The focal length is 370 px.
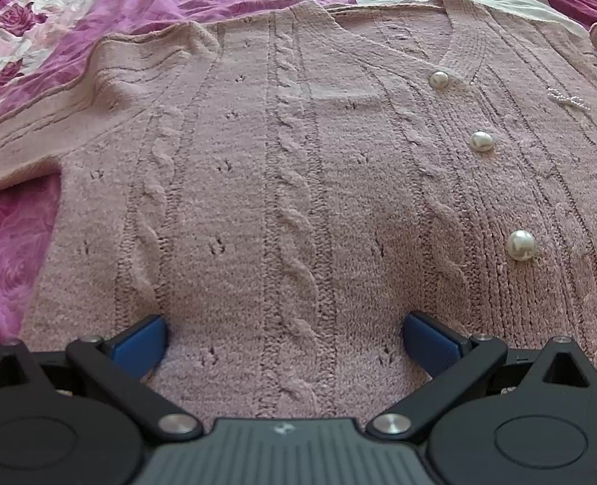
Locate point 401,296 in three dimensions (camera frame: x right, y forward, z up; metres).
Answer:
(0.041, 0.142, -0.022)

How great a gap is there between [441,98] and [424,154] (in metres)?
0.060

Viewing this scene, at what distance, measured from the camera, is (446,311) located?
137 millimetres

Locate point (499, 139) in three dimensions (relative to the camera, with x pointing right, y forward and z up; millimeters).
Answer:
(115, 181, 58)

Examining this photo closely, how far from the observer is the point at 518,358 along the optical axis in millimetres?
84

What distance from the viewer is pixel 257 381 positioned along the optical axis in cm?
12.7

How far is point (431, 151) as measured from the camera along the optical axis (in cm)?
18.3

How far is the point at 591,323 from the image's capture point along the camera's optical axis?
0.395 ft

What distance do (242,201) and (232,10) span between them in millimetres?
291

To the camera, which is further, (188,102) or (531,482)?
(188,102)

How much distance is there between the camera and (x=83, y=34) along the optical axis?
38.2cm

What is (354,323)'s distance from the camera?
138mm

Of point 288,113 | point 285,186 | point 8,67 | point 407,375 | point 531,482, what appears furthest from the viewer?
point 8,67

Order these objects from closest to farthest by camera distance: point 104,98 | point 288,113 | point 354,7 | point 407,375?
1. point 407,375
2. point 288,113
3. point 104,98
4. point 354,7

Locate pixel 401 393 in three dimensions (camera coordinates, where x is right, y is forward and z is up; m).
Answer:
(0.037, 0.121, -0.055)

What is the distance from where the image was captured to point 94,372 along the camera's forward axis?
72 millimetres

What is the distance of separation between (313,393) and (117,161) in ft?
0.545

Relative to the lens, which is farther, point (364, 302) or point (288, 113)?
point (288, 113)

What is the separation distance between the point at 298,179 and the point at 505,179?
0.106 m

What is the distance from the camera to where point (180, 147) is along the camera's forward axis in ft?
0.662

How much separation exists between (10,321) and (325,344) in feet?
0.542

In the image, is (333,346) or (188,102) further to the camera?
(188,102)

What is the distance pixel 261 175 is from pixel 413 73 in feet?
0.459
